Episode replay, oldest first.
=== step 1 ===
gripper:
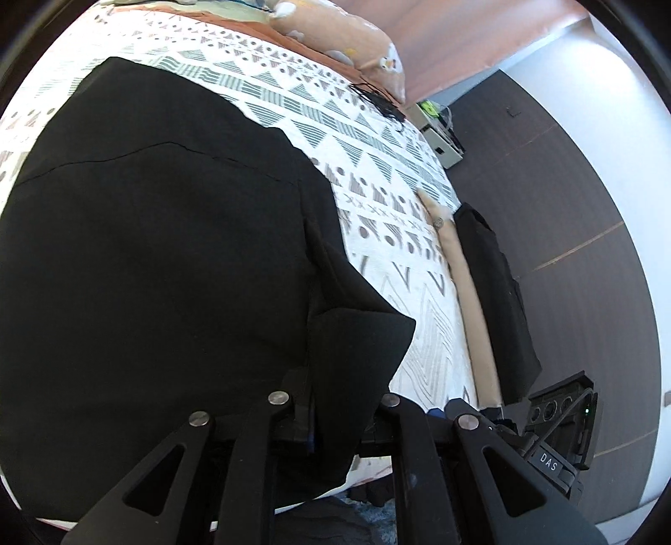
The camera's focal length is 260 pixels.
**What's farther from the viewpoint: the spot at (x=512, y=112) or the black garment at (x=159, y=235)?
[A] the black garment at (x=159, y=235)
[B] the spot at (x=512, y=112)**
B

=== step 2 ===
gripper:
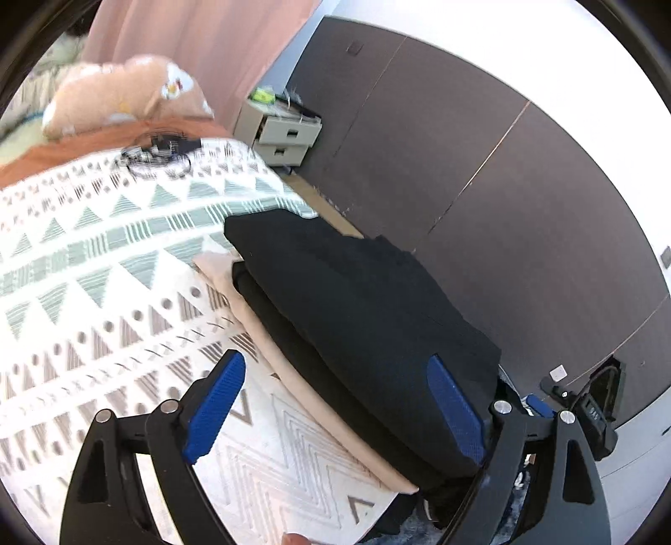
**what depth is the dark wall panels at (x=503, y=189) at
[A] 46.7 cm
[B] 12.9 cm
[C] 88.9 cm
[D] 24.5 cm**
C

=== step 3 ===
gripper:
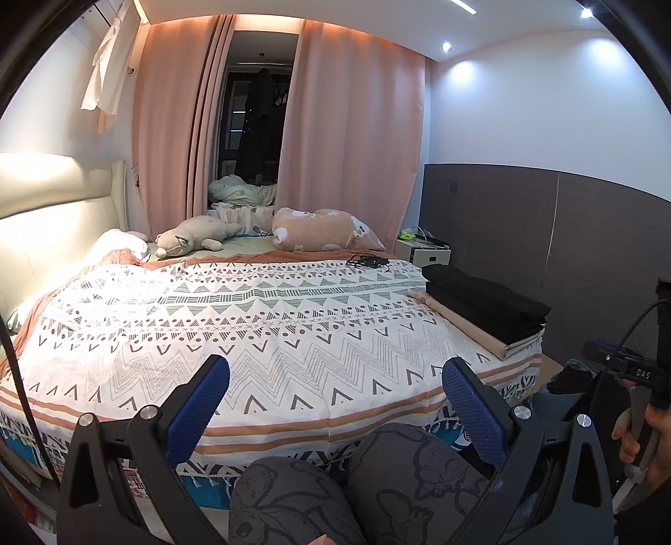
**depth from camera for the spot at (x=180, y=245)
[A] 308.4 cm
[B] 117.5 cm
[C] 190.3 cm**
B

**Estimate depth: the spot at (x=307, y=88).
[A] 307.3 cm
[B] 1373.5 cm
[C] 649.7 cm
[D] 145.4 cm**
D

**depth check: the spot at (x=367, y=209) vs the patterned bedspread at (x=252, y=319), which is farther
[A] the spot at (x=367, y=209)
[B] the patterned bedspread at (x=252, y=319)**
A

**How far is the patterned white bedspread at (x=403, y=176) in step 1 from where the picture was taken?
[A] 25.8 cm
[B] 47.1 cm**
B

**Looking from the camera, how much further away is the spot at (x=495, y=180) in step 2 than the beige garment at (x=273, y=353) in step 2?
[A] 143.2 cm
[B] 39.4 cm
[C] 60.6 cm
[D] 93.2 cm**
C

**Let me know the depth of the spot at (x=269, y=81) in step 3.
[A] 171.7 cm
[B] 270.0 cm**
A

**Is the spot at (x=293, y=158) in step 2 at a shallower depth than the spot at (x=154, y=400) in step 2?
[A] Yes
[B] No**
B

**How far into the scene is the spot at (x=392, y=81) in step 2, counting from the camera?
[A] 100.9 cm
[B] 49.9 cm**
A

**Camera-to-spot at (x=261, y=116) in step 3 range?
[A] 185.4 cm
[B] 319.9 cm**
A

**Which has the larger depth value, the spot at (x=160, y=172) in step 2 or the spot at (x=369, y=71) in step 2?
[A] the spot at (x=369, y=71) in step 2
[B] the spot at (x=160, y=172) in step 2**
A

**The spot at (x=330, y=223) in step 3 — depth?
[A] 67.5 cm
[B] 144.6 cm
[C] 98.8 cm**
B

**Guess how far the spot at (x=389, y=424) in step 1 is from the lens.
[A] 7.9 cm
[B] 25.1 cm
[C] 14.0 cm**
A

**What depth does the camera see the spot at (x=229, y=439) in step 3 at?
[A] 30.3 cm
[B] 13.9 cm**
A

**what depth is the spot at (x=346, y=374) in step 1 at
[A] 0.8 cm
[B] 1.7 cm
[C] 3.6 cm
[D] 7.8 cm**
D

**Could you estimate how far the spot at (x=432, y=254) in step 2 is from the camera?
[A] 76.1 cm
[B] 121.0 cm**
B

